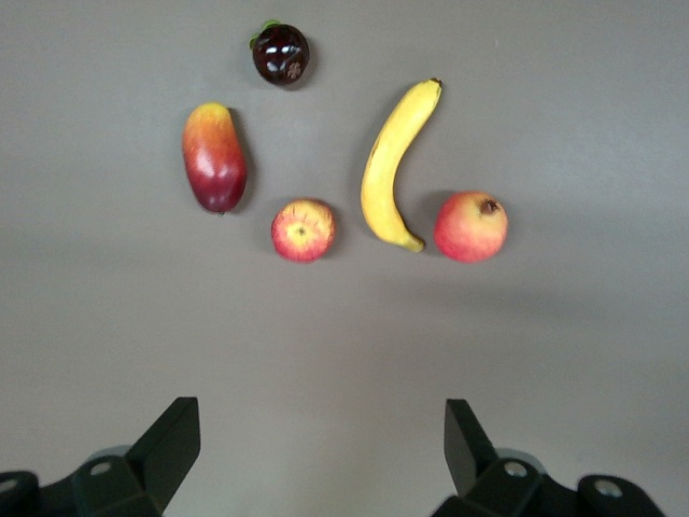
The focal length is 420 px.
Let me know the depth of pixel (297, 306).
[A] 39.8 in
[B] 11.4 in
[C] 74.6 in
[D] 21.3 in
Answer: D
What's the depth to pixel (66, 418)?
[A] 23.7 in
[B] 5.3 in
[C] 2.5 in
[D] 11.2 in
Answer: A
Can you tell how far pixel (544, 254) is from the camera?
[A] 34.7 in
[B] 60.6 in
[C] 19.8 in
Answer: C
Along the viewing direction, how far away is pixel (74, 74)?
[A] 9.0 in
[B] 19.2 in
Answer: B
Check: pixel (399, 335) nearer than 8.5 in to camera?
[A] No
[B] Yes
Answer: A
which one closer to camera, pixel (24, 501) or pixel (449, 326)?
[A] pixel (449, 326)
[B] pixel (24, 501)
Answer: B
